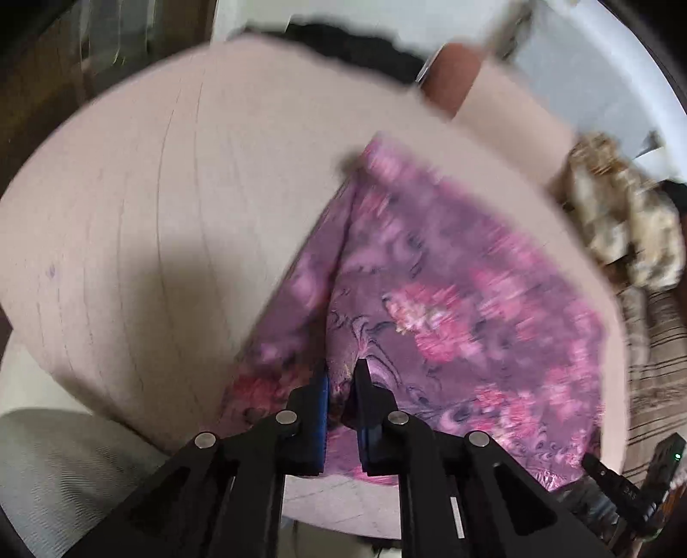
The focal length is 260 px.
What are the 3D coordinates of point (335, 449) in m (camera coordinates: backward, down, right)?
(-0.116, 0.077, -0.001)

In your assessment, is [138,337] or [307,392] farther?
[138,337]

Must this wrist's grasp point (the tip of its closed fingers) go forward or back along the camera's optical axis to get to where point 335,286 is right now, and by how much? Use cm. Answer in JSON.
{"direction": "forward", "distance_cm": 2.3}

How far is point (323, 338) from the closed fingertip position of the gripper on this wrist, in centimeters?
1.8

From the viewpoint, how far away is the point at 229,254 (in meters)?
0.162

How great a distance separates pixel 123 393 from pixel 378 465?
0.142 meters

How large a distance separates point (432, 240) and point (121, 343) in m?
0.236

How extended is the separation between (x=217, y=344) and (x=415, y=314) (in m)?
0.122

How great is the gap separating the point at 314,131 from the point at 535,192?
0.500m

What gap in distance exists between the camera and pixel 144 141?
183 mm

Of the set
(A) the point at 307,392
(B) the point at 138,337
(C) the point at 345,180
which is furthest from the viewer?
(C) the point at 345,180

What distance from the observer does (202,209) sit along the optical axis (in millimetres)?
170

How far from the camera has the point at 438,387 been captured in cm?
14.7

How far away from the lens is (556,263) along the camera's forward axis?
1.036 ft

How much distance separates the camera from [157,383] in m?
0.116

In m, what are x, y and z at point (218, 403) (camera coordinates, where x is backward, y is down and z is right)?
(-0.124, 0.059, -0.065)

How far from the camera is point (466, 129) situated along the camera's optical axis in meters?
0.461

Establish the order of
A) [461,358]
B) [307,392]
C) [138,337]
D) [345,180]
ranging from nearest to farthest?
1. [307,392]
2. [138,337]
3. [461,358]
4. [345,180]

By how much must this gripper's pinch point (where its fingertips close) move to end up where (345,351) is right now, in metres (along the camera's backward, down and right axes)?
(0.013, -0.009, 0.003)

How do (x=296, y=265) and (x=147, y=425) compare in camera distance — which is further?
(x=296, y=265)

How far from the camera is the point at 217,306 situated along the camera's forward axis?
146mm

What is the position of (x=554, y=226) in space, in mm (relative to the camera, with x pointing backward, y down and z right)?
(-386, -136, 435)

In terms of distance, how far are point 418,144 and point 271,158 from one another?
8.37 inches

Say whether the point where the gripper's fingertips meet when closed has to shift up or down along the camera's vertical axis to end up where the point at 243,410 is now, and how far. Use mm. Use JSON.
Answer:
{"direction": "down", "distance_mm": 25}

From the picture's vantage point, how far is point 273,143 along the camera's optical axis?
0.726 ft

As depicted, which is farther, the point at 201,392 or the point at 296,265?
the point at 296,265

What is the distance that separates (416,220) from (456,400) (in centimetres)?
14.3
